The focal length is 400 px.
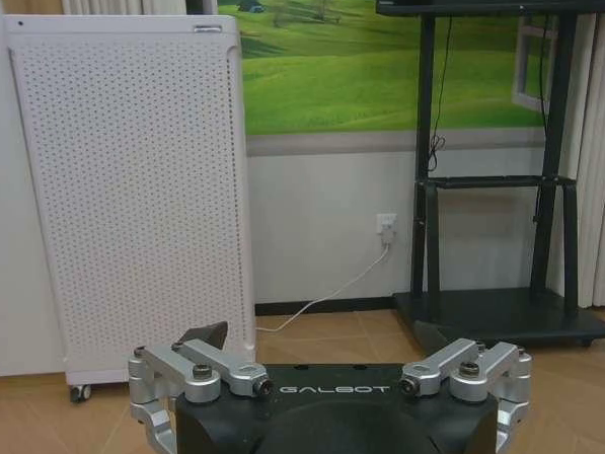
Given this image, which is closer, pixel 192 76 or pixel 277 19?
pixel 192 76

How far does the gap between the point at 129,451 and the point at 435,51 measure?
1.668 metres

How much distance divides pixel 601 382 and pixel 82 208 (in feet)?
5.261

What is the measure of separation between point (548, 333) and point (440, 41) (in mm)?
1146

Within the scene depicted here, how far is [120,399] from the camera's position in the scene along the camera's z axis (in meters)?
1.171

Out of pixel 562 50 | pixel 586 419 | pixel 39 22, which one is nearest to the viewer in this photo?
pixel 39 22

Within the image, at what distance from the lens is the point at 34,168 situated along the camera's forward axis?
1030 mm

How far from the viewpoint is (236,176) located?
3.549ft

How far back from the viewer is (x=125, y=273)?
1100 millimetres

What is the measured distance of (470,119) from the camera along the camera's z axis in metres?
1.622

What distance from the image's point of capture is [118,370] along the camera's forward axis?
115.4cm

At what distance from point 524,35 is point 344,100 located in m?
0.751

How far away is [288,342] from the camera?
1503 millimetres

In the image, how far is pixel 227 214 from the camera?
109.5 cm

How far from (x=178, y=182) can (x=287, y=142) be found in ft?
2.059

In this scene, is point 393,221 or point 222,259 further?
point 393,221

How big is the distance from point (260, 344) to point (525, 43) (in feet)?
5.120

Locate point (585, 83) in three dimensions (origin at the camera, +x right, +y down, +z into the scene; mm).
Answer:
(1065, -540, 1504)

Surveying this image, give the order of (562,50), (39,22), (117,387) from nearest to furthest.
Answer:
(39,22) < (117,387) < (562,50)

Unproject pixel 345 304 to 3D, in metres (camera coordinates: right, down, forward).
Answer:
(0.188, 0.343, 1.749)

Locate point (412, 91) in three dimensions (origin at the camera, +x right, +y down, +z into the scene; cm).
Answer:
(43.6, -53.2, 158.1)

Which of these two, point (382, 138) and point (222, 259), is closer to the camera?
point (222, 259)

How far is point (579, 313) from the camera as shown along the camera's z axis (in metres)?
1.468
